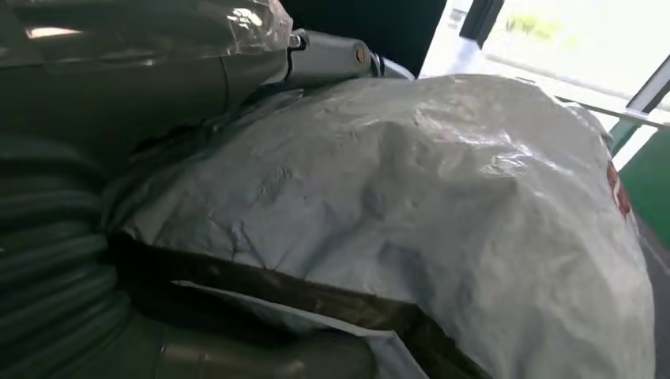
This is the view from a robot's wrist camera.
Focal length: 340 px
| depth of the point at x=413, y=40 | 27.0cm. |
